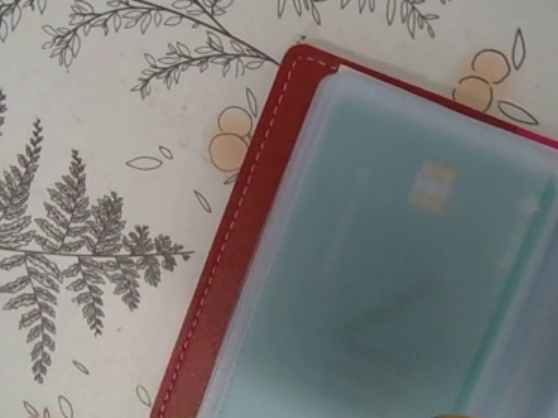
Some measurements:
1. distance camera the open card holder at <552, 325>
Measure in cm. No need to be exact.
13
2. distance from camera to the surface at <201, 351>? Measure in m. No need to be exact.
0.15
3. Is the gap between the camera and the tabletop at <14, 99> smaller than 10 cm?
No
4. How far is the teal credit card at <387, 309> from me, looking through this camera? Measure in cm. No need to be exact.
14
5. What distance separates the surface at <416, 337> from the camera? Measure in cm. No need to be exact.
14
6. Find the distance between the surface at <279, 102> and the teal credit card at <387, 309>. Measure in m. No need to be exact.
0.06
